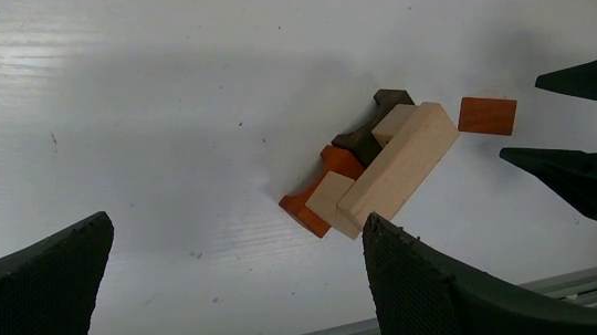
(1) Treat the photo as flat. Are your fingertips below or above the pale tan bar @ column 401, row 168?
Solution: In the photo, the fingertips are below the pale tan bar @ column 401, row 168.
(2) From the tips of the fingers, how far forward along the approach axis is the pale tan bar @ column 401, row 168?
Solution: The pale tan bar @ column 401, row 168 is 8.9 cm ahead.
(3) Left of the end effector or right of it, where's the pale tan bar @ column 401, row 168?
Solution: Pretty sure it's right.
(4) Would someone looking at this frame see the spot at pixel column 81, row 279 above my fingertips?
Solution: No.
